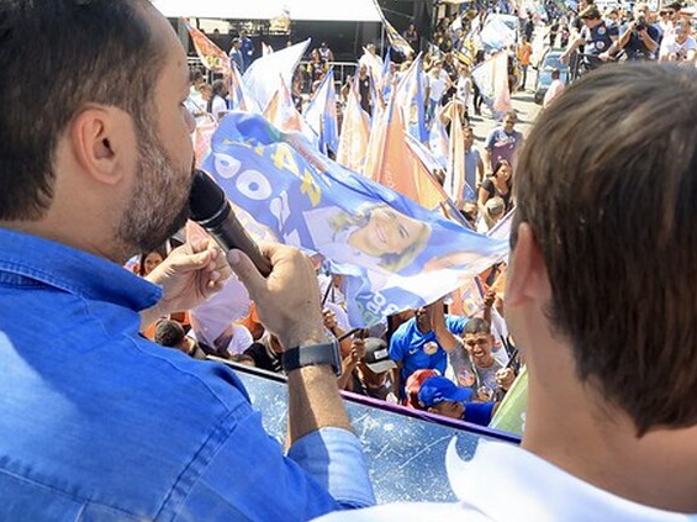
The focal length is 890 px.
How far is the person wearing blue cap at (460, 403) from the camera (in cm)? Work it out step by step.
Edge pixels: (418, 389), (493, 410)
Actual size ~ 38.9 cm
Size in the image = sqrt((493 - 418)**2 + (410 - 389)**2) = 78 px
Depth = focal length * actual size / size in the image = 890 * 38.9 / 78 = 443.9 cm
